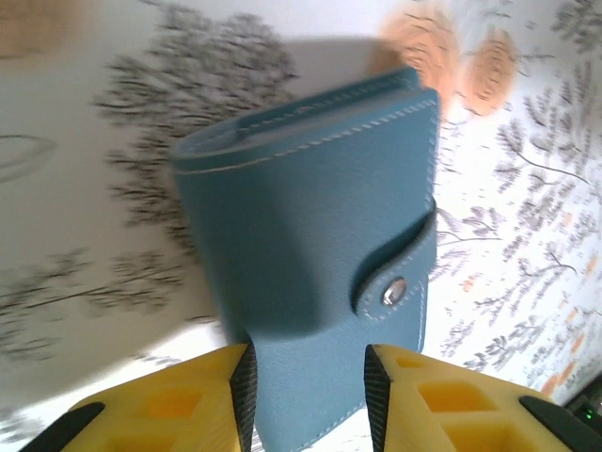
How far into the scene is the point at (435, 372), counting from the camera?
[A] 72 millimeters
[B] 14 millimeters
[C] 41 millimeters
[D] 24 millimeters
[A]

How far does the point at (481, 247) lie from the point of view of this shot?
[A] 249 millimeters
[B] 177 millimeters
[B]

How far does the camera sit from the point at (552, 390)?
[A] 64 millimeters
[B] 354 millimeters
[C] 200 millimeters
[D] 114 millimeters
[B]

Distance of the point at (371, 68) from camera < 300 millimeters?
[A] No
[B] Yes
[B]

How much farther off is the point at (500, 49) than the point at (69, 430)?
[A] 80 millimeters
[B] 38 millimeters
[A]

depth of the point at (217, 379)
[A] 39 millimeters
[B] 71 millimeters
[B]

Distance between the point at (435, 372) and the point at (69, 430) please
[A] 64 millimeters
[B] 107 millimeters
[A]

